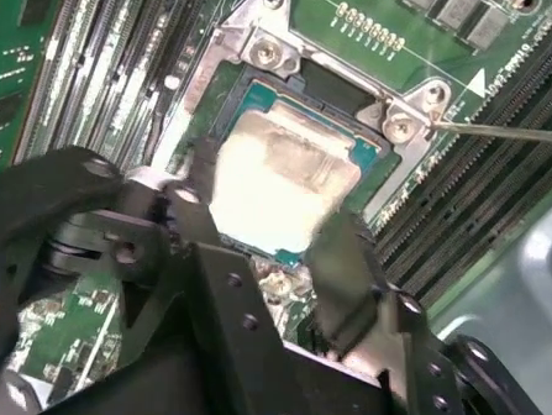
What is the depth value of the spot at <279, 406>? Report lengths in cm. 6.5
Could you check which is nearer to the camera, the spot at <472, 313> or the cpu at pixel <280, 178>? cpu at pixel <280, 178>
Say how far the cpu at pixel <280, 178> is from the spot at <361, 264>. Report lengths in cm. 3.9
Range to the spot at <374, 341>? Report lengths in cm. 10.9
